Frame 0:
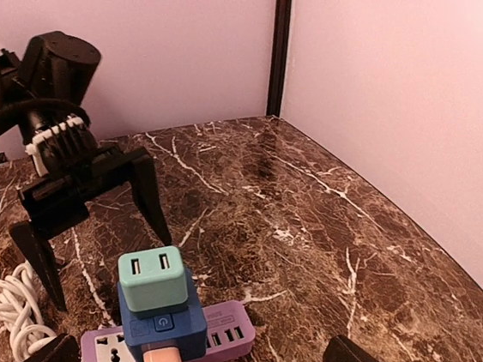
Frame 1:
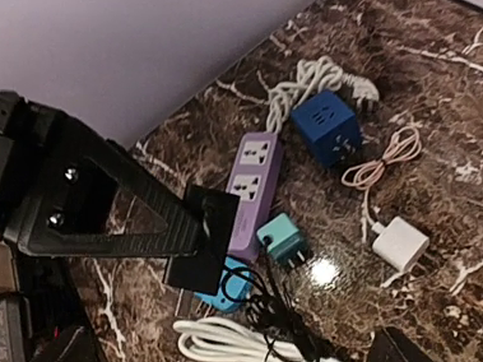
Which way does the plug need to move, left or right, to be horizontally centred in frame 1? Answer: Left
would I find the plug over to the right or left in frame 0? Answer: Left
